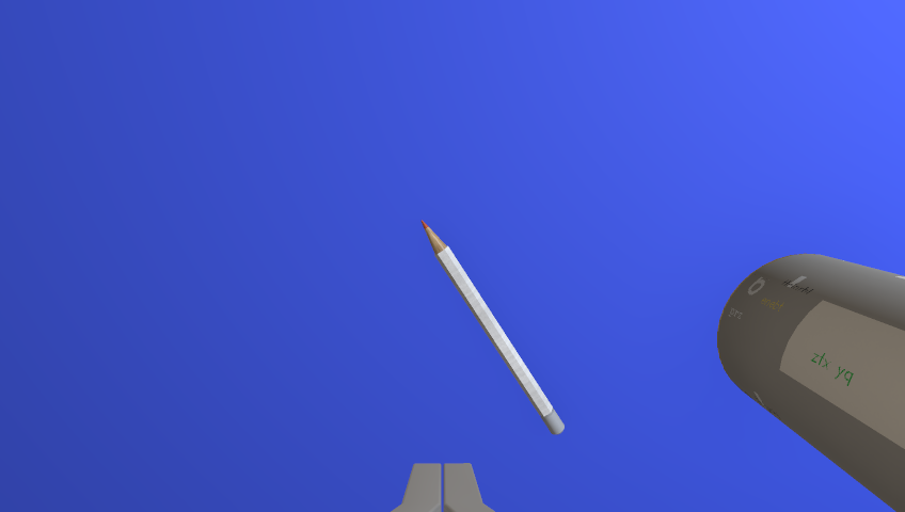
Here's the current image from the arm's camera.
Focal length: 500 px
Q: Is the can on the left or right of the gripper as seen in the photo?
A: Right
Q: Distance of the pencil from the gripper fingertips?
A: 91 mm
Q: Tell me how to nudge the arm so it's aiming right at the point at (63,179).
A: Left by 166 mm and up by 97 mm
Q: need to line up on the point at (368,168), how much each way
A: Left by 32 mm and up by 102 mm
